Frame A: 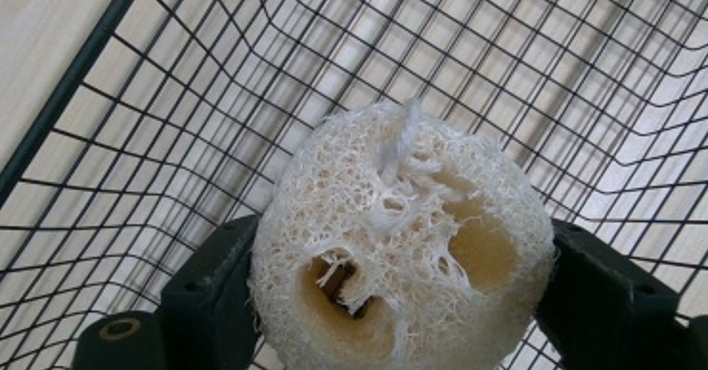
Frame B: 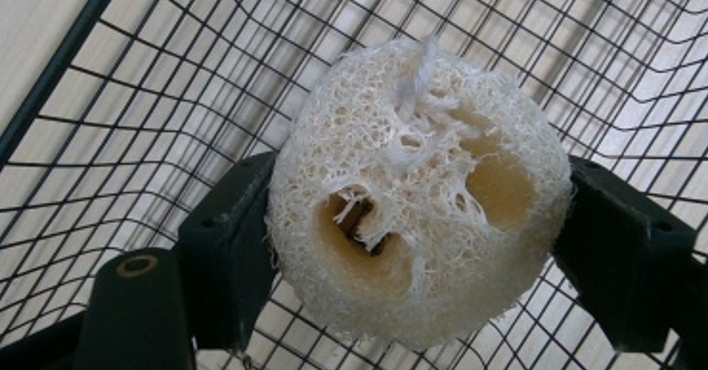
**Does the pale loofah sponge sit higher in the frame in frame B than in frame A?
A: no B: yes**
B: yes

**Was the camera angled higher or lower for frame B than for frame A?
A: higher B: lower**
B: lower

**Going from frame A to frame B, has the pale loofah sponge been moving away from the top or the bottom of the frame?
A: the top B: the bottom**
B: the bottom

